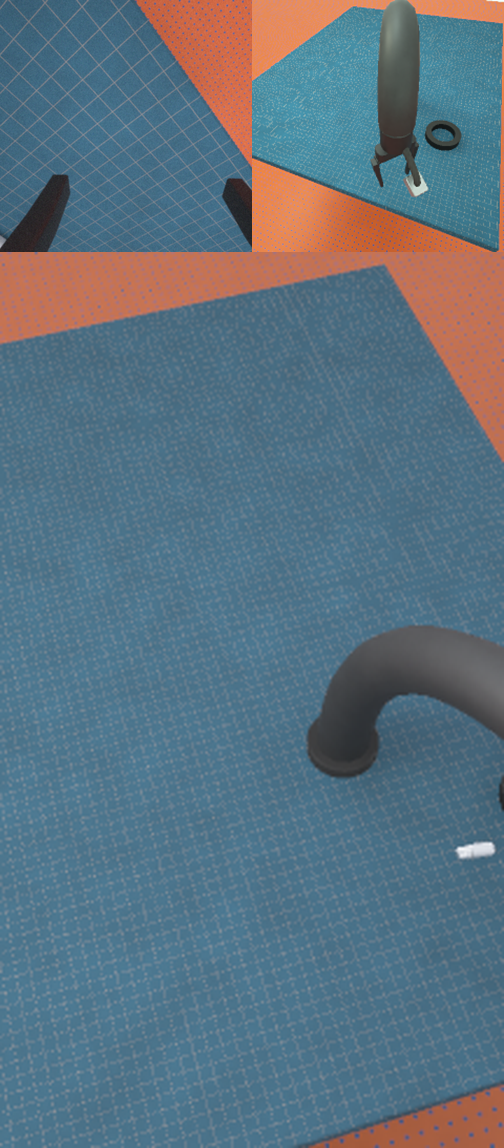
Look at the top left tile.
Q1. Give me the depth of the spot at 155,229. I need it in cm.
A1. Maybe 20.5 cm.

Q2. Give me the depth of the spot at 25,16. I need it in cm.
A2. Maybe 12.4 cm.

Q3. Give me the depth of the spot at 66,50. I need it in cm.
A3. Maybe 13.1 cm.

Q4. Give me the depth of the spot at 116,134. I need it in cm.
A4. Maybe 15.8 cm.

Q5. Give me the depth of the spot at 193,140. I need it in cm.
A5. Maybe 15.8 cm.

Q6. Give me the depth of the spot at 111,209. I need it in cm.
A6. Maybe 19.4 cm.

